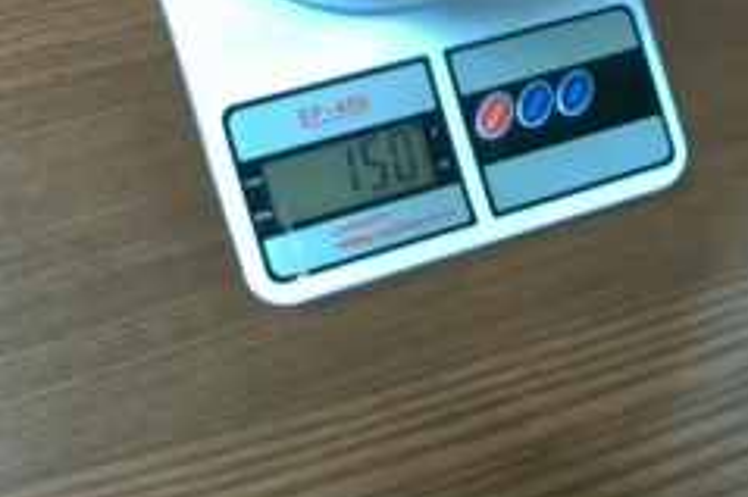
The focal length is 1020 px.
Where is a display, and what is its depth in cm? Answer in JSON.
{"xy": [377, 167], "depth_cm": 31.3}
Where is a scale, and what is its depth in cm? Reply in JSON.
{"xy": [424, 129], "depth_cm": 31.7}
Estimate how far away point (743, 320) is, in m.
0.347
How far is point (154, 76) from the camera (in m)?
0.326
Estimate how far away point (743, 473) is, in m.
0.336
